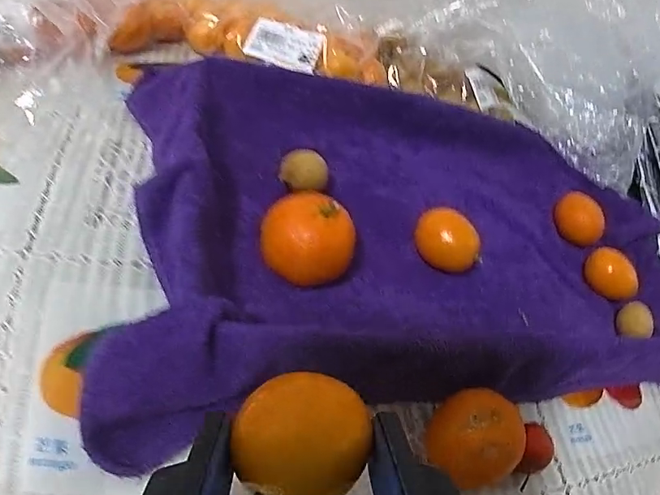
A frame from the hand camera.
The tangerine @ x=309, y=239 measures 4.2 cm across.
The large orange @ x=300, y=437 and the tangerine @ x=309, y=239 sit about 11.8 cm from each other.
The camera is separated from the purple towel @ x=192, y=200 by 20.0 cm.
